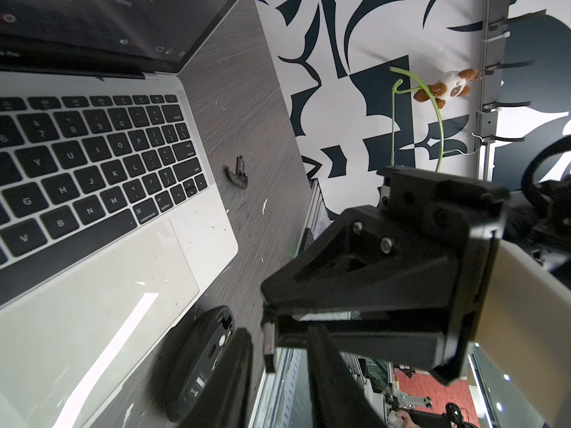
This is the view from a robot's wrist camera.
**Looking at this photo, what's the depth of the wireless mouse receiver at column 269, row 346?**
About 9.6 cm.

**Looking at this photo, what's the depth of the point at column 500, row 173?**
About 63.9 cm.

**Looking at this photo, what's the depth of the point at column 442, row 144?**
About 64.7 cm.

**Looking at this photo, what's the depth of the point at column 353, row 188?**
About 78.8 cm.

